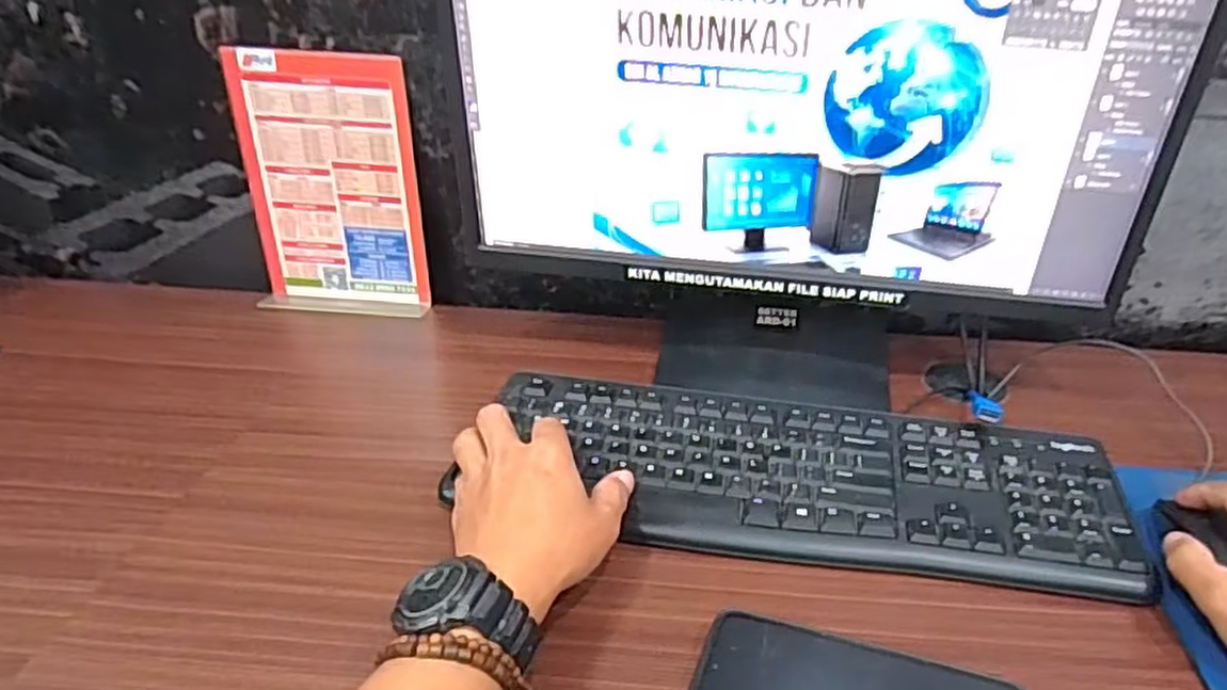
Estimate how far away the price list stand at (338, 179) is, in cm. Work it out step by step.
Edges: (310, 50), (342, 312)
True size ≈ 23.1 cm
Size in the image = √((342 − 310)² + (312 − 50)²) = 264 px
Focal length ≈ 760 px
Distance = focal length × true size ÷ size in the image = 760 × 23.1 ÷ 264 = 66.5 cm
